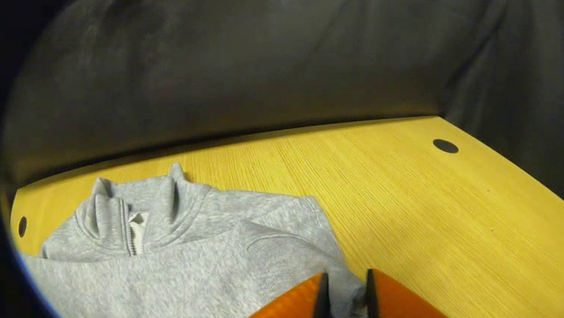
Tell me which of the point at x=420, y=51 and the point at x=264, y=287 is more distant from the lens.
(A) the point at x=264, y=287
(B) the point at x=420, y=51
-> (B) the point at x=420, y=51
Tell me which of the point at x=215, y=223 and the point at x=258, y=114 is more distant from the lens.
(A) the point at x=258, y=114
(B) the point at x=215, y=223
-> (A) the point at x=258, y=114
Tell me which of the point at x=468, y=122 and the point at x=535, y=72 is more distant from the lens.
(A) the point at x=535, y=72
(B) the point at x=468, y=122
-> (B) the point at x=468, y=122
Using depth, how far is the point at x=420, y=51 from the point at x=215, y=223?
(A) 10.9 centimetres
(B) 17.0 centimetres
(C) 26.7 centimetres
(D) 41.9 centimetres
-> (D) 41.9 centimetres
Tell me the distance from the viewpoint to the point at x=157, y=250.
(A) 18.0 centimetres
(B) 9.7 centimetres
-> (A) 18.0 centimetres
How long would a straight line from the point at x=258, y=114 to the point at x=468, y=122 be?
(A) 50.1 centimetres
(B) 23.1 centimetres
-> (A) 50.1 centimetres
